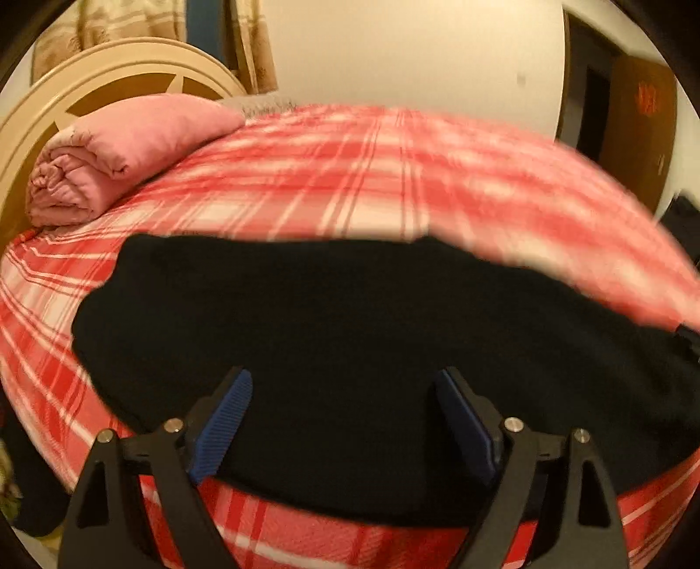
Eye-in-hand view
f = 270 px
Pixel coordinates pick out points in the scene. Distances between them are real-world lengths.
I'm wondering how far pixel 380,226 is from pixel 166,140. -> ~43.2 cm.
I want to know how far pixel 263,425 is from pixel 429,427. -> ~6.7 cm.
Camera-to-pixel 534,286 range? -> ~13.8 cm.
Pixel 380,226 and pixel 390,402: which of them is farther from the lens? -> Pixel 380,226.
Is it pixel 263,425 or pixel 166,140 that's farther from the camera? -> Pixel 166,140.
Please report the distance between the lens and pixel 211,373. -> ~10.7 cm.
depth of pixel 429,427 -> ~9.4 cm.
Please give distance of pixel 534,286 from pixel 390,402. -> ~12.0 cm.
